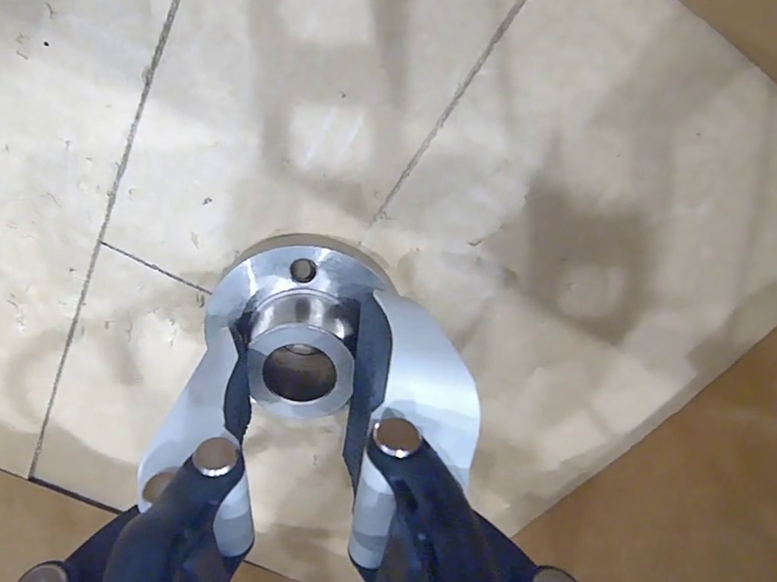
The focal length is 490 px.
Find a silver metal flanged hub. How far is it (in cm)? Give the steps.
Location: (294, 292)
Endpoints: (257, 403), (323, 238)
Apparent size = sqrt((323 - 257)**2 + (403 - 238)**2) = 178 px
True size ~ 4.8 cm
Depth = focal length * true size / apparent size = 490 * 4.8 / 178 = 13.2 cm
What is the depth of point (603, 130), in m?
0.10
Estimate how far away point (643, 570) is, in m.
0.13
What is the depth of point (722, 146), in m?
0.10
